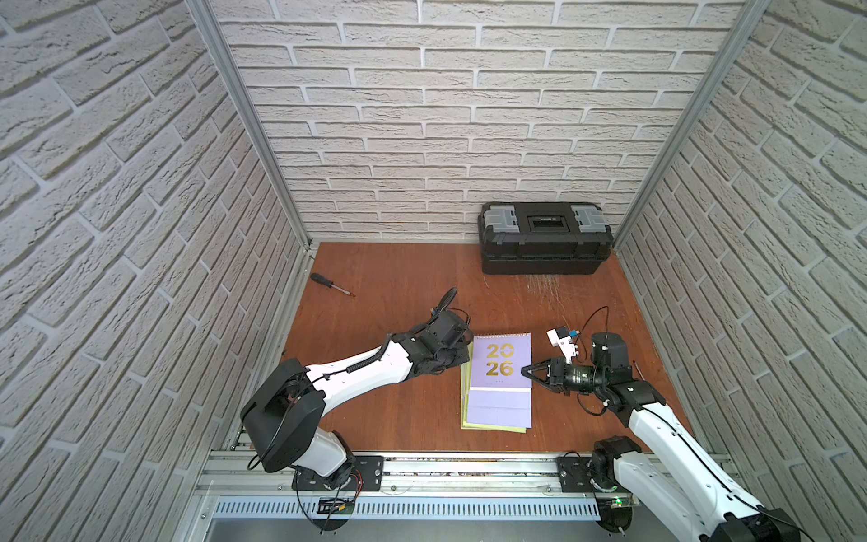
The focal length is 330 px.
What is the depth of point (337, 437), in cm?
66.9
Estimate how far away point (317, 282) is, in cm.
110.4
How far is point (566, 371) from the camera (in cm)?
70.5
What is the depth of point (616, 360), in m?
0.636
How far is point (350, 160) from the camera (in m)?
1.024
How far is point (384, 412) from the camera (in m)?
0.848
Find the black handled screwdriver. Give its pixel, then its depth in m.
(316, 277), 1.110 m
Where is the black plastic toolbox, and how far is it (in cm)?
(516, 238), 101.5 cm
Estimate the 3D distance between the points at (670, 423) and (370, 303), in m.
0.821
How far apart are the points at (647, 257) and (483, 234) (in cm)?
56.2
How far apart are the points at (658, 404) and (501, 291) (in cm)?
58.3
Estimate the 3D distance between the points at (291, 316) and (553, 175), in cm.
95.9
